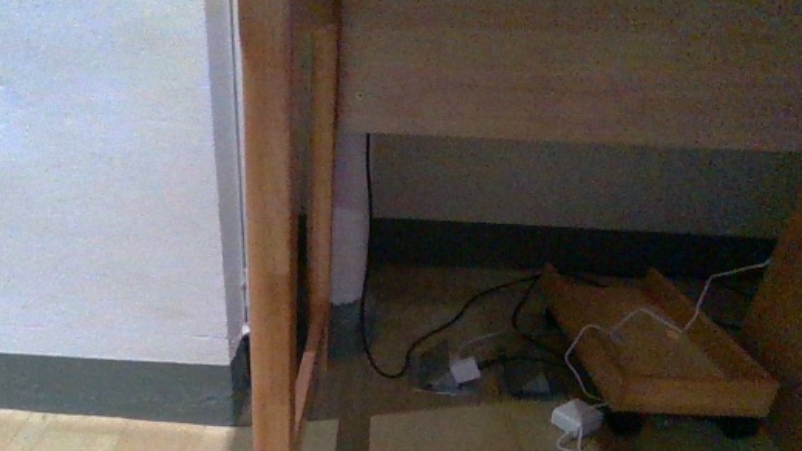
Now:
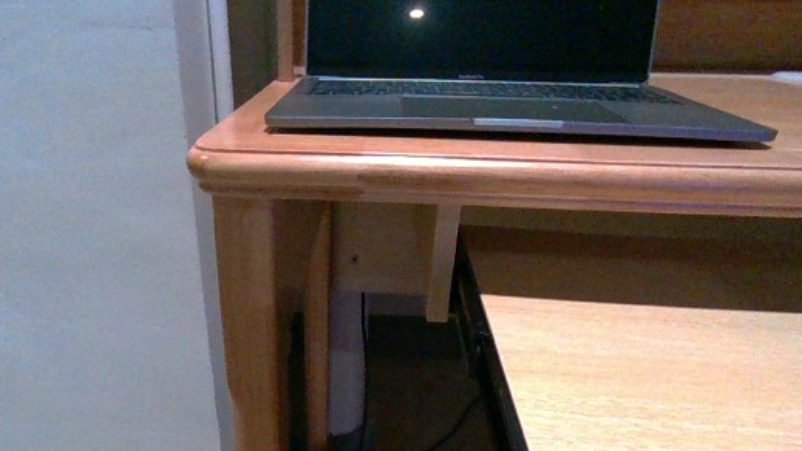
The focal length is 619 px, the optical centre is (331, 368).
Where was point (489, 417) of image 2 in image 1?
moved
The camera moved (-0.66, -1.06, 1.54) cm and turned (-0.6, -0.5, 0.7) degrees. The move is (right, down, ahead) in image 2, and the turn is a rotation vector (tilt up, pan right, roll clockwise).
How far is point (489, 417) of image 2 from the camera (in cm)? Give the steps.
Match in image 1: it moved, so can't triangulate
Depth by eye ≈ 28.4 cm
